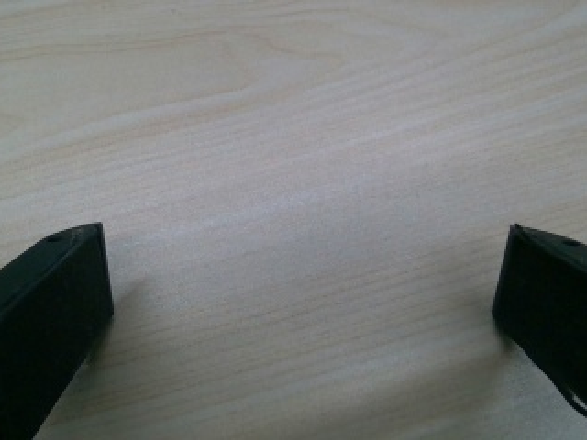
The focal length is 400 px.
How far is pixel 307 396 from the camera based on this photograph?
3.51 inches

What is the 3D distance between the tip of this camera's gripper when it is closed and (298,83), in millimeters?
55

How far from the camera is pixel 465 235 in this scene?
0.358 ft

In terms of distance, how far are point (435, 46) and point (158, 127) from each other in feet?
0.323

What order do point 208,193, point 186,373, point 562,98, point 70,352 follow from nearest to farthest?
point 70,352 → point 186,373 → point 208,193 → point 562,98

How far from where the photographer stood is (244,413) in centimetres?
8.7

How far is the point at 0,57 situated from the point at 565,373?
182 mm

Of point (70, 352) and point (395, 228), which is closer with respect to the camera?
point (70, 352)

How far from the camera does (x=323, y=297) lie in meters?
0.100

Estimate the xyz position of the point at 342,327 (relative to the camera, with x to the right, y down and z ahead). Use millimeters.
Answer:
(11, 26, 96)

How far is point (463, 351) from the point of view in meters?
0.095

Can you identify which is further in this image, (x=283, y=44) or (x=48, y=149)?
(x=283, y=44)

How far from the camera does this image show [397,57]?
13.8cm

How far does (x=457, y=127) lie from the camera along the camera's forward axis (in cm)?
12.6

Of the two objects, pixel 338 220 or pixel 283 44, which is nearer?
pixel 338 220

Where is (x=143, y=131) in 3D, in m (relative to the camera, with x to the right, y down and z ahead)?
(-0.046, -0.028, 0.120)

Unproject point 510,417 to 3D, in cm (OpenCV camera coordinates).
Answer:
(4.7, 4.3, 9.0)

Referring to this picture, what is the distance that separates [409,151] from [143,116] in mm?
83

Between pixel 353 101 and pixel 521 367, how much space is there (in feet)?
0.283

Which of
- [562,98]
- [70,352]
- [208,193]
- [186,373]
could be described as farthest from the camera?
[562,98]

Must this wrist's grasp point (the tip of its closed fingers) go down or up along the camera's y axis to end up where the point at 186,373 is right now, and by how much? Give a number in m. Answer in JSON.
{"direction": "down", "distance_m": 0.028}

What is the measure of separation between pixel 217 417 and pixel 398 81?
0.113 metres

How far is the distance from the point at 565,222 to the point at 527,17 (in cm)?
8.4

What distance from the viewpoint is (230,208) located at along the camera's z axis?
4.33 inches

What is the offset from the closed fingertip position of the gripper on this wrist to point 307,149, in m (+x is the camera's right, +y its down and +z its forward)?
(0.002, -0.029, 0.006)

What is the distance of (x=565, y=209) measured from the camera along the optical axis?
11.4 centimetres

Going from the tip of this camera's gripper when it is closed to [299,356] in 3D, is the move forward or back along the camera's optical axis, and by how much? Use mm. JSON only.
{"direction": "back", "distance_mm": 21}
